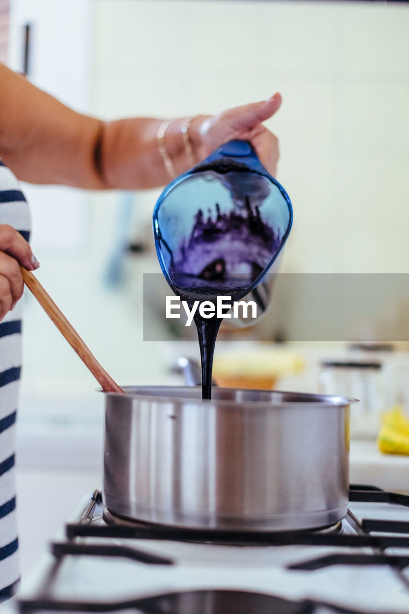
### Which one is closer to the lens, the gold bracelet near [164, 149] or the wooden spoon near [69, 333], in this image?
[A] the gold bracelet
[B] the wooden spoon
B

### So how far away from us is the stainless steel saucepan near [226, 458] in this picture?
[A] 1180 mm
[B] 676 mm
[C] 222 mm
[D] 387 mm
B

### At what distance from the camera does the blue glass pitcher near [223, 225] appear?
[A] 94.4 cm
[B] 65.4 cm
A

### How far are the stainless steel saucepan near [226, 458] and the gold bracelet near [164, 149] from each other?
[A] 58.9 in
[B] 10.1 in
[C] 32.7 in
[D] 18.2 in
D

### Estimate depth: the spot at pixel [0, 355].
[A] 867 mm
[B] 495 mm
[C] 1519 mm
A

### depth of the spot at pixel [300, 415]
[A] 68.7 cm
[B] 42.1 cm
A

